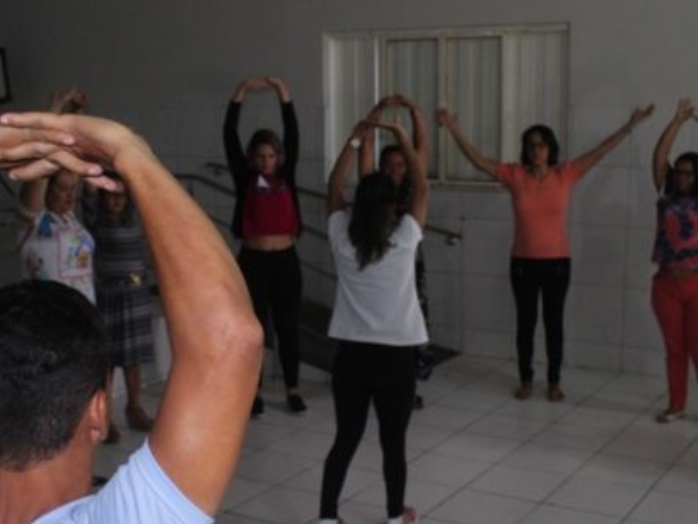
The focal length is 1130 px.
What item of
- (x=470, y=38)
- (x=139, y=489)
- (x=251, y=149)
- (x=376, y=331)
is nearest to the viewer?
(x=139, y=489)

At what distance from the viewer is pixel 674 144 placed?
260 inches

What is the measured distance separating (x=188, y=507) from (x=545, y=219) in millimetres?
5319

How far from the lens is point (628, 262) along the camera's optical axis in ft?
22.5

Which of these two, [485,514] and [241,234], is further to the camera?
[241,234]

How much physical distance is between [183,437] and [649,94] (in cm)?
583

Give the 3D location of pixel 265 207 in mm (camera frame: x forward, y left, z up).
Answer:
(6053, 449, 293)

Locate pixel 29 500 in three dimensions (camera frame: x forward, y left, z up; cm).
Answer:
(129, 37, -28)

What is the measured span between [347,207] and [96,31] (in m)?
4.65

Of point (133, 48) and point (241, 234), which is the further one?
point (133, 48)

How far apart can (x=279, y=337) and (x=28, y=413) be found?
16.6ft

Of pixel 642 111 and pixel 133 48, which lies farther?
pixel 133 48

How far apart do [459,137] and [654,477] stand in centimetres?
215

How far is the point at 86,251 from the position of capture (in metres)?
5.24

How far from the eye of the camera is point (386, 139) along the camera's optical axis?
24.4 feet

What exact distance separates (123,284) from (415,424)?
1.72m

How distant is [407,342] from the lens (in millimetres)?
4212

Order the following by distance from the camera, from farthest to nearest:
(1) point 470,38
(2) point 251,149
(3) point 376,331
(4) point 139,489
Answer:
(1) point 470,38 > (2) point 251,149 > (3) point 376,331 > (4) point 139,489

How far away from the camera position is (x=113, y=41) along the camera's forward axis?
8492 millimetres

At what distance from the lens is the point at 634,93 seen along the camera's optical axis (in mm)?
6626

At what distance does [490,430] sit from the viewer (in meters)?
5.88

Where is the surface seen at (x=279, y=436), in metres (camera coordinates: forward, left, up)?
(5.82, 0.36, -0.90)

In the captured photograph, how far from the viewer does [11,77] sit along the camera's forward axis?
9066 mm
